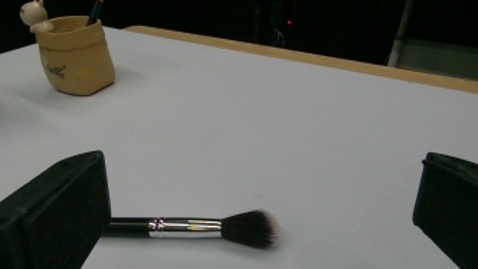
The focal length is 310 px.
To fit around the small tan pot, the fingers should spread 7.8 cm.
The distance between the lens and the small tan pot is 35.0 cm.
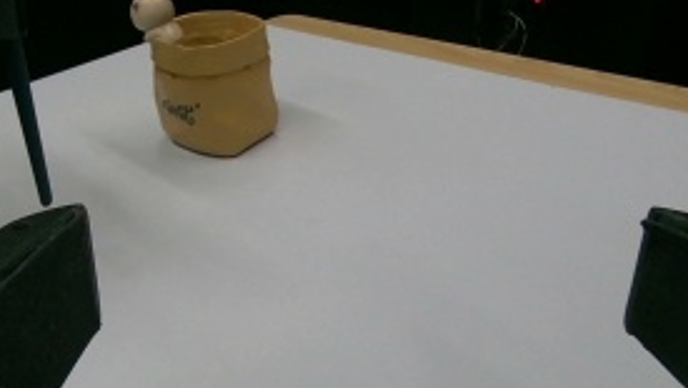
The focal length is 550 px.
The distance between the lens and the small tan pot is 34.2 cm.
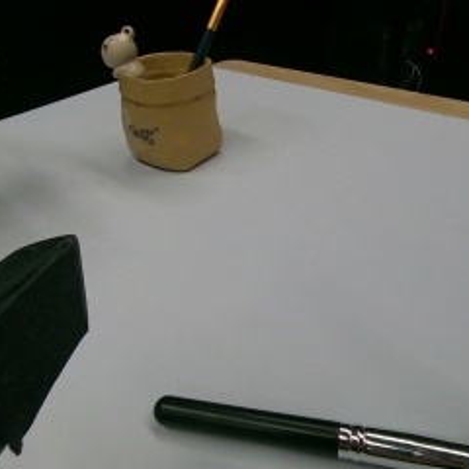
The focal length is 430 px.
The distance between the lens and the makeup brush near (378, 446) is 14.8 cm.
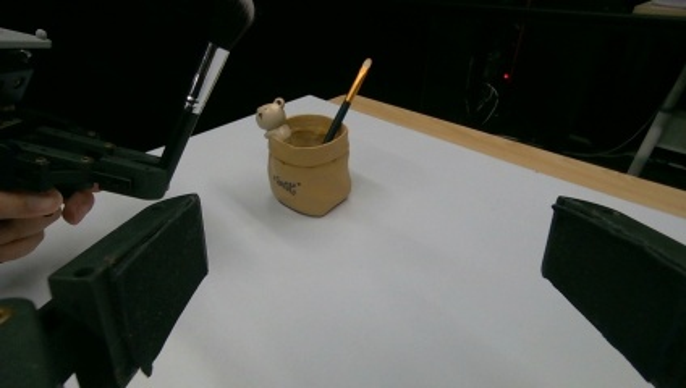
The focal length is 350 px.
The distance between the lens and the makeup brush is 32.9 cm.
